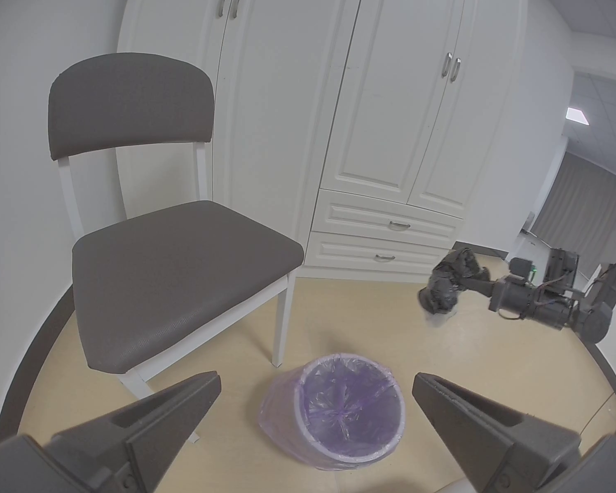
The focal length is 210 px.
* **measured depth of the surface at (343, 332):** 78.4 cm.
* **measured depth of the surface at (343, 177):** 80.1 cm.
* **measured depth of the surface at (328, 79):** 61.4 cm.
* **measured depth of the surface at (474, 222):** 163.6 cm.
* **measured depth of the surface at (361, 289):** 104.2 cm.
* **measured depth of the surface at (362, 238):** 95.0 cm.
